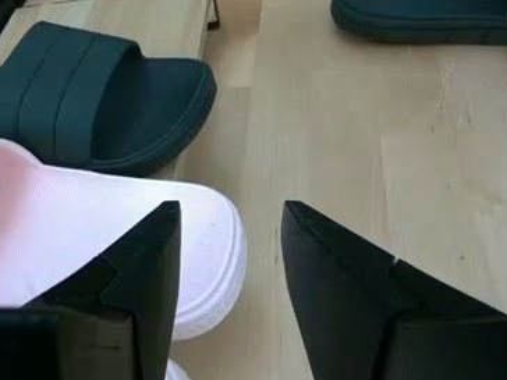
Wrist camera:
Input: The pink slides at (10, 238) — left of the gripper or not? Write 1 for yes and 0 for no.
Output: 1
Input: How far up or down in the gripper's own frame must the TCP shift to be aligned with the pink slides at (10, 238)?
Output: The gripper should go 7 cm down.
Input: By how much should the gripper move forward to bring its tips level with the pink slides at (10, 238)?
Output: The pink slides at (10, 238): 11 cm.
